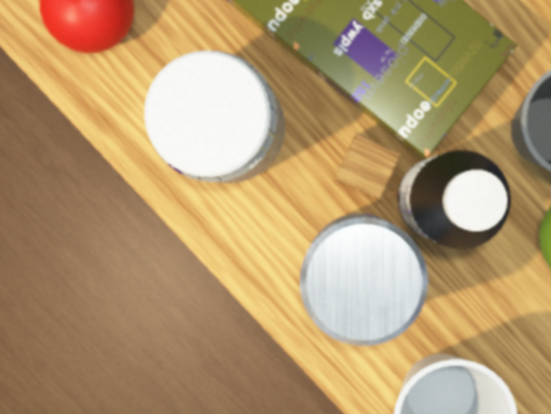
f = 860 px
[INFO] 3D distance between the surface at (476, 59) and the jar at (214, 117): 179 mm
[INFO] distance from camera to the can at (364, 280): 489 mm
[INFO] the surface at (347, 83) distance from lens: 558 mm
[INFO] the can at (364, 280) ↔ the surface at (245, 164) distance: 97 mm
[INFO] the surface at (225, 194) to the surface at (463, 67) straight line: 184 mm
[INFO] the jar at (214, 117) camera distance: 497 mm
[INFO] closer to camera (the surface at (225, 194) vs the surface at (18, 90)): the surface at (225, 194)
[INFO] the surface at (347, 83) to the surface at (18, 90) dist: 903 mm
